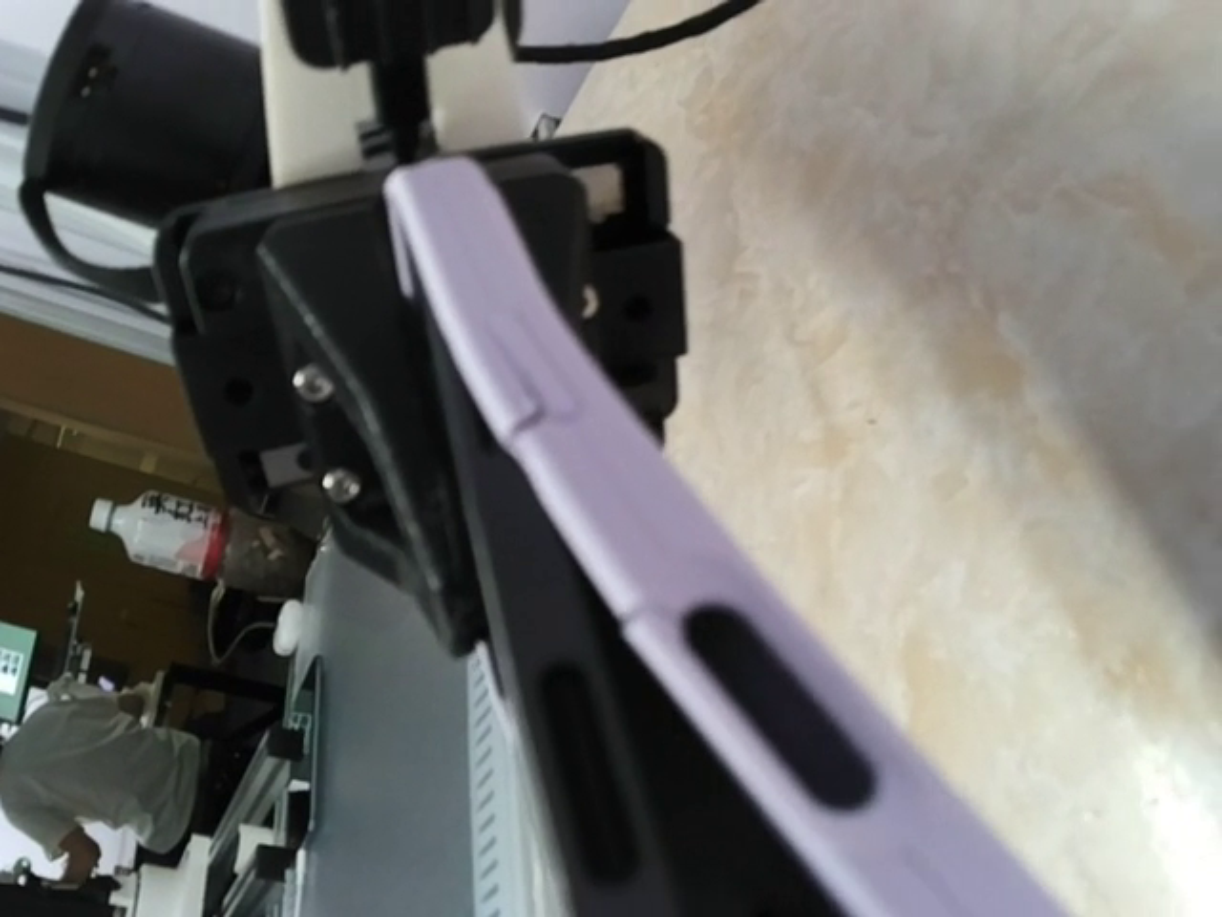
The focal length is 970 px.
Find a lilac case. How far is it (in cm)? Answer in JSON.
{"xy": [875, 826], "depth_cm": 5.3}
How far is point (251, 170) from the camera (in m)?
0.223
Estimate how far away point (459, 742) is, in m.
0.464
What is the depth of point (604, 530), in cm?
7.1
